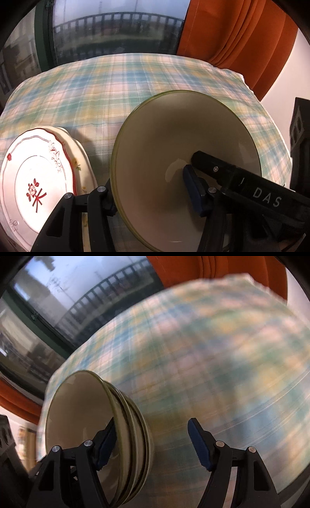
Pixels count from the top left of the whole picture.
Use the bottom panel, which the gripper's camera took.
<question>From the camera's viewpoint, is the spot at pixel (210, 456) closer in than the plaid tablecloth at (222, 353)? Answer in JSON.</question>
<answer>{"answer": true}</answer>
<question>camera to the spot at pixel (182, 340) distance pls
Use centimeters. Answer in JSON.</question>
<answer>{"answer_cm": 20.4}</answer>
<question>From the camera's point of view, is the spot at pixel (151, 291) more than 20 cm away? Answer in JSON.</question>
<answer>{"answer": true}</answer>
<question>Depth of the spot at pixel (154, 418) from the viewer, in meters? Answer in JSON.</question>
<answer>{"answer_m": 0.161}</answer>
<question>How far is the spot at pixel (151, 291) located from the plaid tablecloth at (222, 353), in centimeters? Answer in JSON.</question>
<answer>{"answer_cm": 56.3}</answer>
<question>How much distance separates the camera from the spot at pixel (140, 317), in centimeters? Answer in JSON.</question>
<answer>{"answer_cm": 32.7}</answer>
